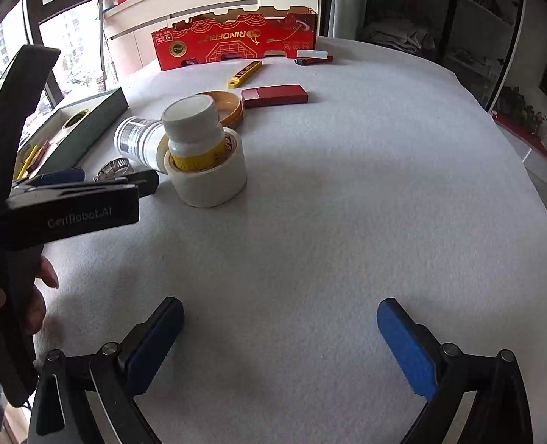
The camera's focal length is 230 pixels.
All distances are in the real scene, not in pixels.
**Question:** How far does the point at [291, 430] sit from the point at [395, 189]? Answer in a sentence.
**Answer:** The point at [395, 189] and the point at [291, 430] are 6.5 inches apart.

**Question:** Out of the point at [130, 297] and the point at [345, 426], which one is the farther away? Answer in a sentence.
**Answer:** Comparing how far the point at [130, 297] and the point at [345, 426] are from the camera, the farther is the point at [130, 297].

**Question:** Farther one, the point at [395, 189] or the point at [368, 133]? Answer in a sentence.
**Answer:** Of the point at [395, 189] and the point at [368, 133], the one sitting further away is the point at [368, 133].

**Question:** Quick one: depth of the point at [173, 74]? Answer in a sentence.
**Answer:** The estimated depth of the point at [173, 74] from the camera is 12.7 inches.

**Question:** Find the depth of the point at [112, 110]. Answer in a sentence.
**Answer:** The picture puts the point at [112, 110] at a depth of 9.0 inches.

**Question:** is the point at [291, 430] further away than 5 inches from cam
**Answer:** No.

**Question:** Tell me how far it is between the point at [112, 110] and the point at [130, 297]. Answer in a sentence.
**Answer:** The point at [130, 297] lies at a distance from the point at [112, 110] of about 10.2 inches.

